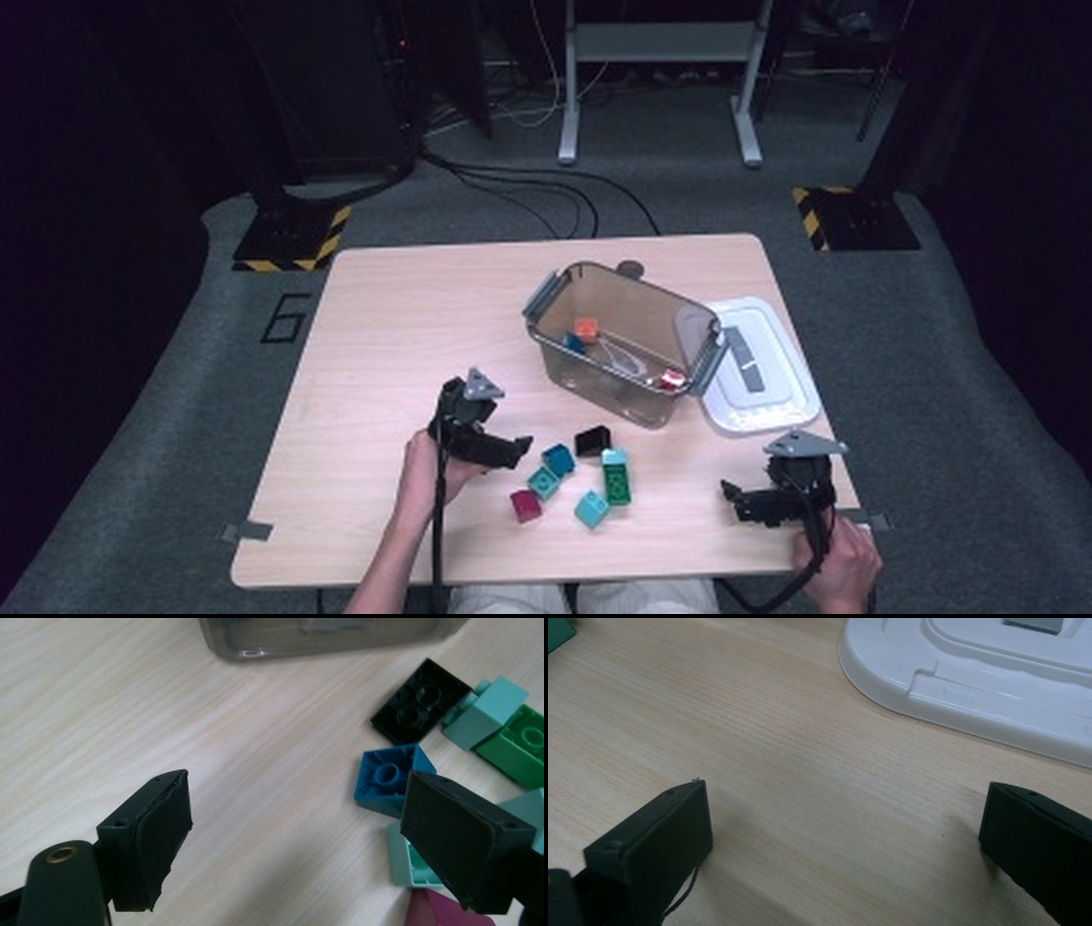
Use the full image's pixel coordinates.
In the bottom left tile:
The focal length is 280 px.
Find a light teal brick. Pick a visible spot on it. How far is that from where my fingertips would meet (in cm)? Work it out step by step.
Where the fingertips would meet: pixel (295, 790), depth ≈ 11.4 cm
Light teal brick: pixel (482, 714), depth ≈ 15.6 cm
Forward = object depth - fingertip depth = 15.6 - 11.4 = 4.2 cm
Right of the fingertips ≈ 11.0 cm
Down from the fingertips ≈ -4.0 cm
Distance = √(forward² + right² + down²) = √(4.2² + 11.0² + (-4.0)²) = 12.4 cm
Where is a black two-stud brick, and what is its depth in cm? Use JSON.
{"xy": [419, 701], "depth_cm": 16.7}
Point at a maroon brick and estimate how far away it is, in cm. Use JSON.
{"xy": [441, 913], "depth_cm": 12.6}
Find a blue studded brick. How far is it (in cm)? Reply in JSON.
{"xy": [388, 777], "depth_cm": 15.5}
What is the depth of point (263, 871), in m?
0.149
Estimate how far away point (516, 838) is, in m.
0.061
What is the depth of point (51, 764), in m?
0.169
